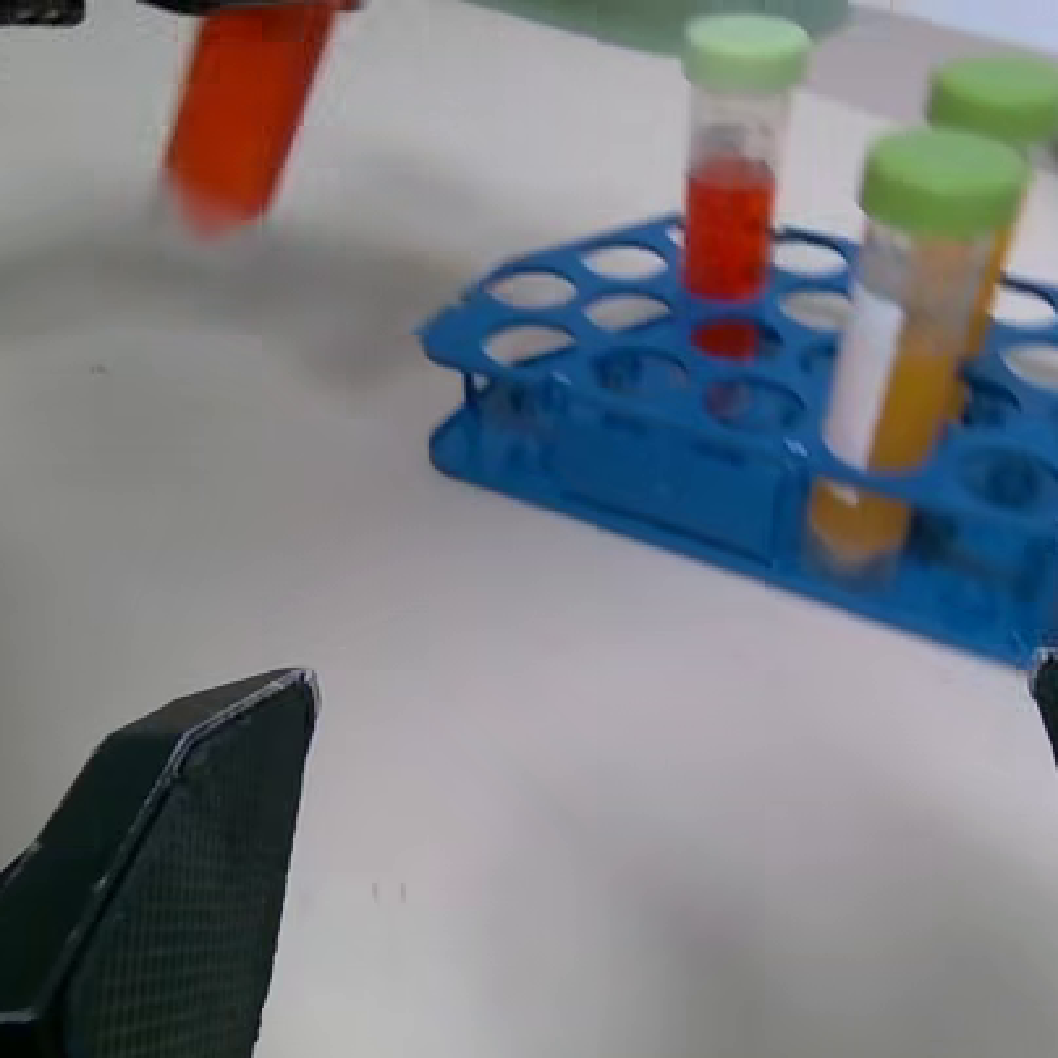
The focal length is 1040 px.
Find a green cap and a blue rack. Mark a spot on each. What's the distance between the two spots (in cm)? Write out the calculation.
Green cap: at (938, 182), depth ~ 21.5 cm
Blue rack: at (593, 417), depth ~ 28.6 cm
Gap across the image ~ 8.0 cm
Depth gap = 28.6 - 21.5 = 7.1 cm
Straight-line distance = sqrt(gap across the image**2 + depth gap**2) = sqrt(8.0**2 + 7.1**2) = 10.7 cm
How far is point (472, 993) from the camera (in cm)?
19.9
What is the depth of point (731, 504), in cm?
28.3
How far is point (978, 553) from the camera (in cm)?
28.6
